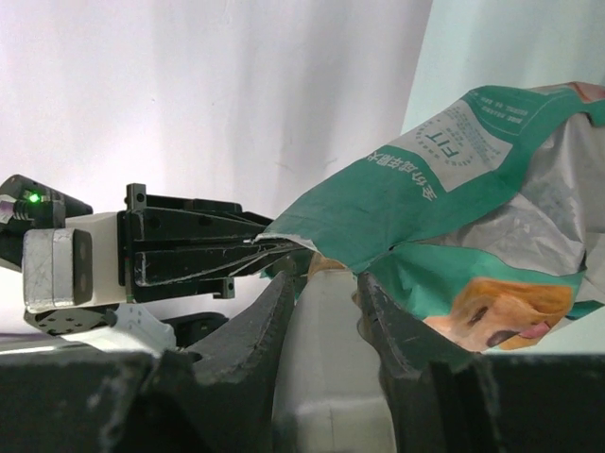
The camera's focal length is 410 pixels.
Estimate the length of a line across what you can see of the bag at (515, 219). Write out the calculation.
Real size: about 16.0 cm
Endpoints: (460, 100), (564, 324)
Size in the image = sqrt((564 - 460)^2 + (324 - 100)^2) = 247 px
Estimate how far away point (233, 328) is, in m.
0.090
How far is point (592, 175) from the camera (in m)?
0.232
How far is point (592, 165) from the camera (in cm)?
23.3
